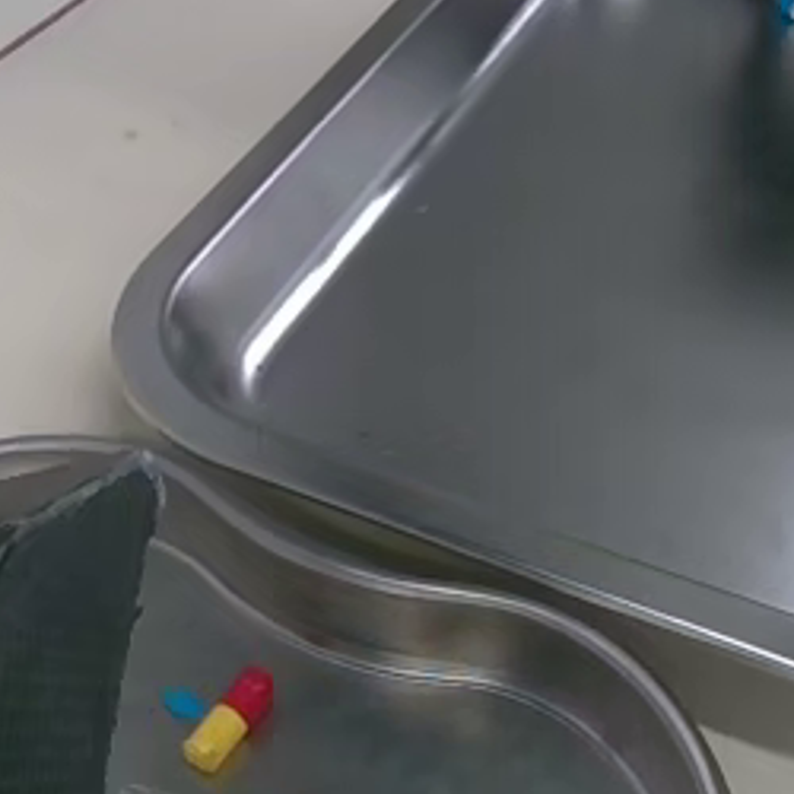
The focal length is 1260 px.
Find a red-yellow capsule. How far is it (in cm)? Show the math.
Position in the image: (239, 709)
Edge pixels: (195, 765), (268, 677)
Size in the image = sqrt((268 - 195)**2 + (765 - 677)**2) = 114 px
Real size ~ 2.0 cm
Depth = focal length * real size / size in the image = 1260 * 2.0 / 114 = 22.1 cm
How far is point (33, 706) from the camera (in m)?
0.076
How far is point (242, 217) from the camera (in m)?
0.299
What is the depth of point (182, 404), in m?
0.256
